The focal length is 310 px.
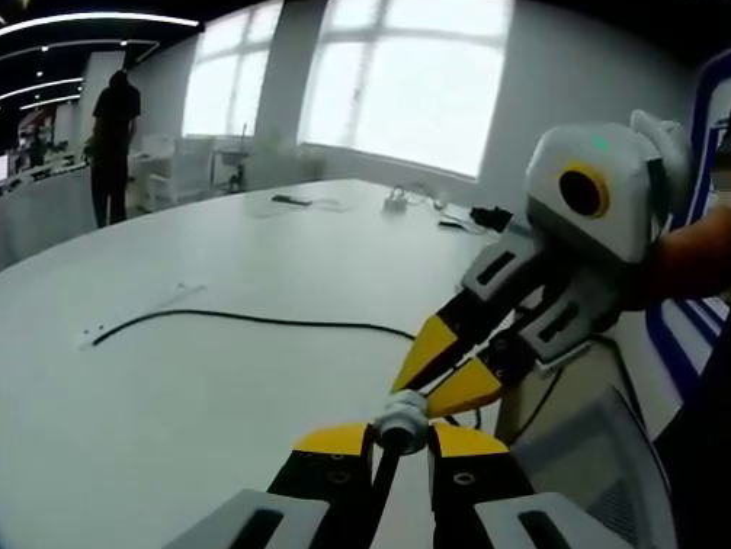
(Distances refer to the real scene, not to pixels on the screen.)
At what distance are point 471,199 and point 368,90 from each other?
1.36 metres

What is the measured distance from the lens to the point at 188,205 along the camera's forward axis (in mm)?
1063

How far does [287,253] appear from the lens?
77.7 cm

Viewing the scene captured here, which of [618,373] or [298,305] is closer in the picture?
[298,305]

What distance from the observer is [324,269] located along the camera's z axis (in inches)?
28.29

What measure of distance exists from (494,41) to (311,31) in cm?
186.2

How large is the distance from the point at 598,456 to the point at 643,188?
25.2 cm

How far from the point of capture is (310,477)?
72 millimetres

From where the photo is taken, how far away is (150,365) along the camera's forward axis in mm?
350

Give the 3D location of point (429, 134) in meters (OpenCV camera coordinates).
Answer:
(0.502, -1.165, 2.320)

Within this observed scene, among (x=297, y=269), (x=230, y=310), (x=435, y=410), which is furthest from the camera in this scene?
(x=297, y=269)

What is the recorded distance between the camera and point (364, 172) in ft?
8.70

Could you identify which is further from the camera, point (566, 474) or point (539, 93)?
point (539, 93)

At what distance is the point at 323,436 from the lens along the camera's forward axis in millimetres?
94

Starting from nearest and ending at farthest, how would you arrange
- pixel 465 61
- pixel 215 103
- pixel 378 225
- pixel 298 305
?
pixel 298 305, pixel 378 225, pixel 465 61, pixel 215 103

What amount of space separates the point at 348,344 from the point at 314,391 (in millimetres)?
117

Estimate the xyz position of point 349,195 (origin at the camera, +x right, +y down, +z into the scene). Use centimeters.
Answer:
(-8.9, -41.9, 159.6)

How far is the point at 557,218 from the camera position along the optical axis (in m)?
0.14

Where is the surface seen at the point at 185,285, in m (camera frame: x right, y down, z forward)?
(-0.372, 0.018, 0.555)

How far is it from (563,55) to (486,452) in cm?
270.4

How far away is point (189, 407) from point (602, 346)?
2908mm

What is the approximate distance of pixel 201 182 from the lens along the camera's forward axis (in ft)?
9.10

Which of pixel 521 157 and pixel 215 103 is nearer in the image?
pixel 521 157
